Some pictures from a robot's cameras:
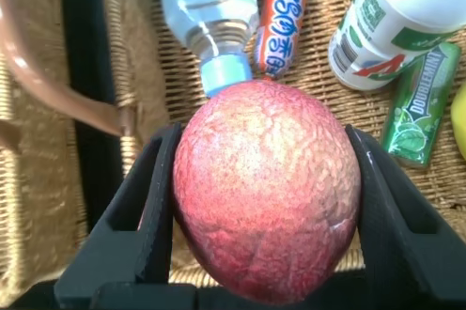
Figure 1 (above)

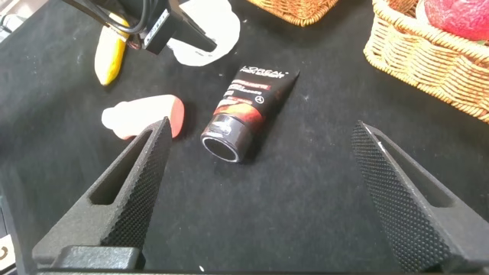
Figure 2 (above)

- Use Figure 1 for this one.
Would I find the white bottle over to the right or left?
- right
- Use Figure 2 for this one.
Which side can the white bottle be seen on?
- left
